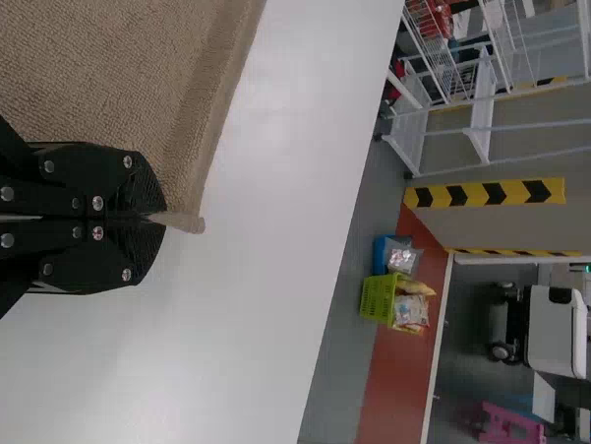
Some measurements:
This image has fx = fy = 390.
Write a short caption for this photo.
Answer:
A black gripper holds the corner of a brown cloth on a white table.
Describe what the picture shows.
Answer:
A black robotic gripper pinches the corner of a brown textured cloth on a white tabletop, with a green basket of packaged items, white wire racks and black-and-yellow striped markings off to the right.
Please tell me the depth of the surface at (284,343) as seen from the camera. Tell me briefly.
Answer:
It's about 31.6 centimeters away.
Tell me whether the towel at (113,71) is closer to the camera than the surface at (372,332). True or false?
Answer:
True.
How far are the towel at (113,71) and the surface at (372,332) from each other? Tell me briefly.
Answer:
Just about 197.2 centimeters.
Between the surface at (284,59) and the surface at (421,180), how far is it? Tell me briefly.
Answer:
Best guess: 206.8 centimeters.
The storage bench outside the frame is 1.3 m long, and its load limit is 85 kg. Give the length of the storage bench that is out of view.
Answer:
The storage bench is 1.3 m long.
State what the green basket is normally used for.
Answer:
Holding or carrying items
